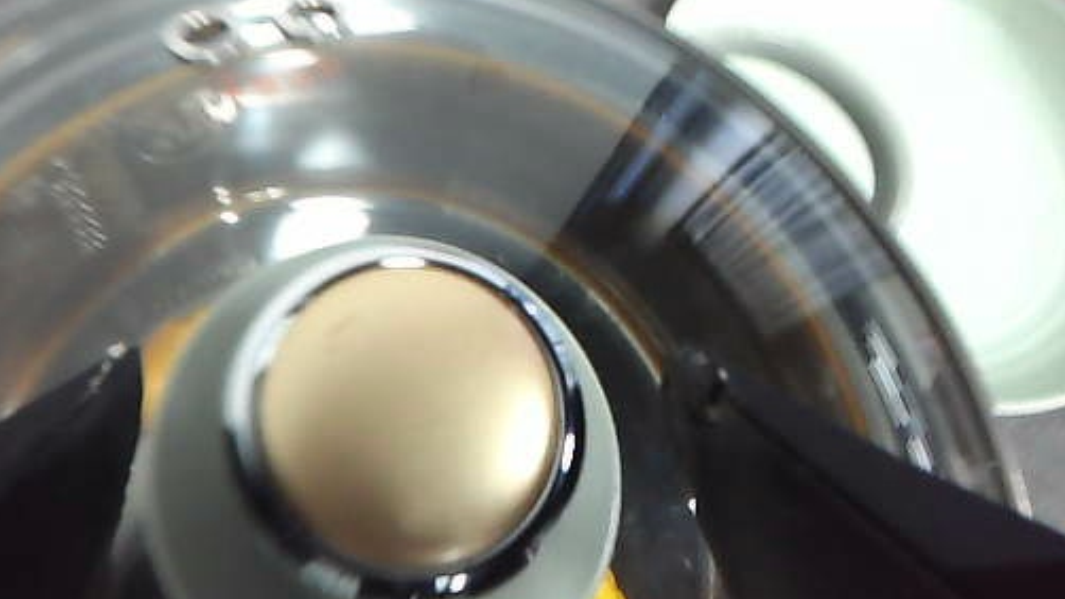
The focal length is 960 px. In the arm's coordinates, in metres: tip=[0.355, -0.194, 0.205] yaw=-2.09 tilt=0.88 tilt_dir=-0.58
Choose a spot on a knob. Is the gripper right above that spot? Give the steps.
Knob: pixel (402, 423)
Spot straight below the gripper: (405, 376)
Offset right in the image ≈ -0.001 m
Offset up in the image ≈ -0.009 m
Image right, in the arm's axes = (cos(yaw), sin(yaw)) = (cos(-2.09), sin(-2.09)) = (-0.496, -0.868)
Image up, in the arm's axes = (-sin(yaw), cos(yaw)) = (0.868, -0.496)
Move = offset right × image right + offset up × image up = -0.001 × (-0.496, -0.868) + (-0.009) × (0.868, -0.496) = (-0.007, 0.005) m
Target = tip + move = (0.355, -0.194) + (-0.007, 0.005) = (0.348, -0.189) m
Length of the move = √((-0.007)² + 0.005²) = 0.009 m
Lined up (within 0.02 m)? 0.009 < 0.02, so yes
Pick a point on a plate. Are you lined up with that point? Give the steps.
Plate: pixel (921, 141)
Spot straight below the gripper: (405, 376)
Offset right in the image ≈ 0.213 m
Offset up in the image ≈ 0.157 m
Image right, in the arm's axes = (cos(yaw), sin(yaw)) = (cos(-2.09), sin(-2.09)) = (-0.496, -0.868)
Image up, in the arm's axes = (-sin(yaw), cos(yaw)) = (0.868, -0.496)
Move = offset right × image right + offset up × image up = 0.213 × (-0.496, -0.868) + 0.157 × (0.868, -0.496) = (0.031, -0.263) m
Target = tip + move = (0.355, -0.194) + (0.031, -0.263) = (0.386, -0.457) m
Length of the move = √(0.031² + (-0.263)²) = 0.265 m
Lined up (within 0.02 m)? 0.265 ≥ 0.02, so no
